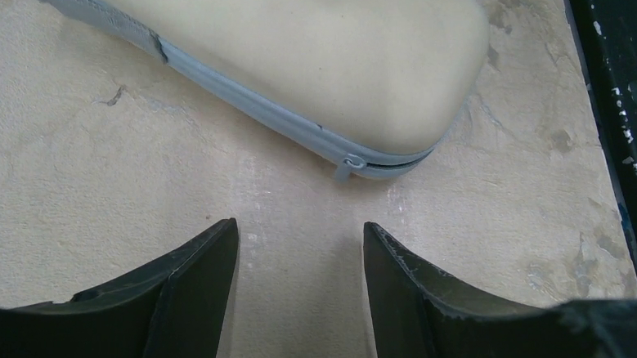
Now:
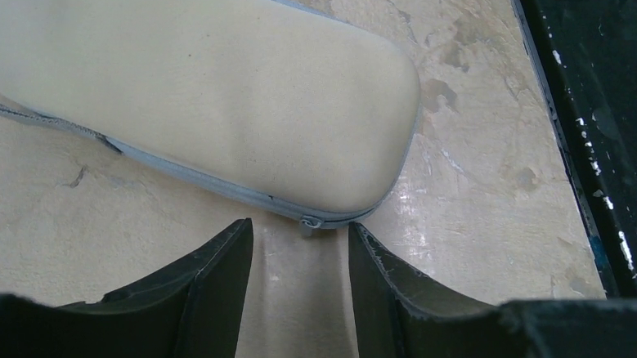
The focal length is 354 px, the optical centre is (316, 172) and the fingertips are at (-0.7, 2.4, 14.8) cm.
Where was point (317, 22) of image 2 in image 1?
out of view
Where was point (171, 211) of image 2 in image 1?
[211, 138]
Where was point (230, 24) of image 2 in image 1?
out of view
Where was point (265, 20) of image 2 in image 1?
out of view
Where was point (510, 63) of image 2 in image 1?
[551, 30]
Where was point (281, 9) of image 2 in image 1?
out of view
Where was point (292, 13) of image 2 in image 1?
out of view
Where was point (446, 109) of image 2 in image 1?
[487, 67]
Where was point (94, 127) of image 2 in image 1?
[148, 22]
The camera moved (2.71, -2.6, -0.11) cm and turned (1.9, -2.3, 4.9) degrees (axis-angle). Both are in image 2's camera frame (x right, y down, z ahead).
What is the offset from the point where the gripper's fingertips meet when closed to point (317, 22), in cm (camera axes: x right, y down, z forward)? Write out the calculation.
Match in image 1: out of view, so can't triangulate
Estimated depth ≈ 13.1 cm
Right of the camera = (x - centre x) × depth / focal length = (317 - 316) × 13.1 / 354 = 0.0 cm
Down from the camera = (y - centre y) × depth / focal length = (22 - 172) × 13.1 / 354 = -5.6 cm
From the fingertips = (right, down, depth) - fingertips = (0.0, -5.6, 13.1) - (-0.7, 2.4, 14.8) = (0.7, -8.0, -1.7) cm
Between the fingers? no
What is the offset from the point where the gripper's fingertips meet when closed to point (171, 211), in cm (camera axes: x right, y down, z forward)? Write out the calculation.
Match in image 1: (211, 138)
Lens distortion: small
With the camera's turn undone = (211, 138) rotated by (-1.9, 2.3, -4.9) degrees = (225, 158)
Disparity in x = 225 - 171 = 54 px
Pixels from centre = 225 - 316 = -91 px
Depth = (focal length × move right - pixels from centre × move ahead) / disparity = (354 × 2.71 - (-91) × (-0.11)) / 54 = (959.34 - 10.01) / 54 = 949.33 / 54 = 17.6 cm
Right of the camera = (x - centre x) × depth / focal length = (171 - 316) × 17.6 / 354 = -7.2 cm
Down from the camera = (y - centre y) × depth / focal length = (211 - 172) × 17.6 / 354 = 1.9 cm
From the fingertips = (right, down, depth) - fingertips = (-7.2, 1.9, 17.6) - (-0.7, 2.4, 14.8) = (-6.5, -0.5, 2.8) cm
Between the fingers? no
